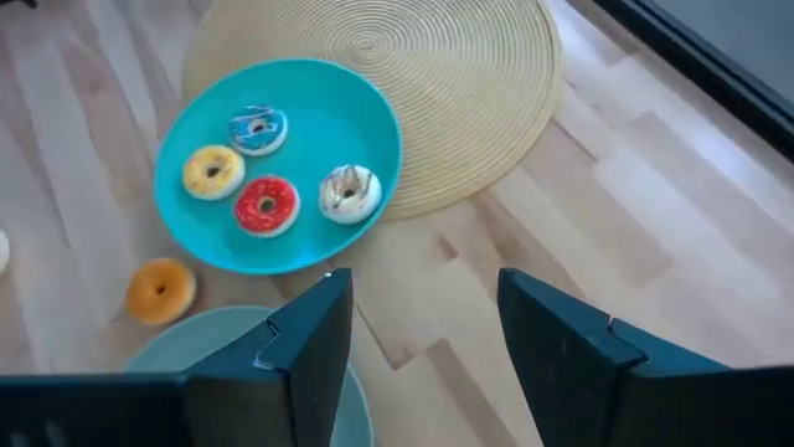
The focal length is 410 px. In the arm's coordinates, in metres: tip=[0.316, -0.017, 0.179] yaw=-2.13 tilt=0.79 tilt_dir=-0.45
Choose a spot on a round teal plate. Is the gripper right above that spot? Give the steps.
Round teal plate: at (335, 106)
Where the gripper would land: (440, 362)
Offset right in the image ≈ -0.084 m
Offset up in the image ≈ 0.215 m
Image right, in the arm's axes = (cos(yaw), sin(yaw)) = (cos(-2.13), sin(-2.13)) = (-0.531, -0.848)
Image up, in the arm's axes = (-sin(yaw), cos(yaw)) = (0.848, -0.531)
Move = offset right × image right + offset up × image up = -0.084 × (-0.531, -0.848) + 0.215 × (0.848, -0.531) = (0.227, -0.043) m
Target = tip + move = (0.316, -0.017) + (0.227, -0.043) = (0.543, -0.060) m
Distance to move = √(0.227² + (-0.043)²) = 0.231 m
Lined up (within 0.02 m)? 0.231 ≥ 0.02, so no
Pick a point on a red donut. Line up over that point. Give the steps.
Red donut: at (268, 203)
Where the gripper would land: (440, 362)
Offset right in the image ≈ -0.130 m
Offset up in the image ≈ 0.118 m
Image right, in the arm's axes = (cos(yaw), sin(yaw)) = (cos(-2.13), sin(-2.13)) = (-0.531, -0.848)
Image up, in the arm's axes = (-sin(yaw), cos(yaw)) = (0.848, -0.531)
Move = offset right × image right + offset up × image up = -0.130 × (-0.531, -0.848) + 0.118 × (0.848, -0.531) = (0.169, 0.048) m
Target = tip + move = (0.316, -0.017) + (0.169, 0.048) = (0.485, 0.031) m
Distance to move = √(0.169² + 0.048²) = 0.176 m
Already lined up (within 0.02 m)? 0.176 ≥ 0.02, so no
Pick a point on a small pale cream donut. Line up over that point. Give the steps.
Small pale cream donut: at (351, 191)
Where the gripper would land: (440, 362)
Offset right in the image ≈ -0.062 m
Offset up in the image ≈ 0.120 m
Image right, in the arm's axes = (cos(yaw), sin(yaw)) = (cos(-2.13), sin(-2.13)) = (-0.531, -0.848)
Image up, in the arm's axes = (-sin(yaw), cos(yaw)) = (0.848, -0.531)
Move = offset right × image right + offset up × image up = -0.062 × (-0.531, -0.848) + 0.120 × (0.848, -0.531) = (0.135, -0.011) m
Target = tip + move = (0.316, -0.017) + (0.135, -0.011) = (0.451, -0.028) m
Distance to move = √(0.135² + (-0.011)²) = 0.135 m
Already lined up (within 0.02 m)? 0.135 ≥ 0.02, so no
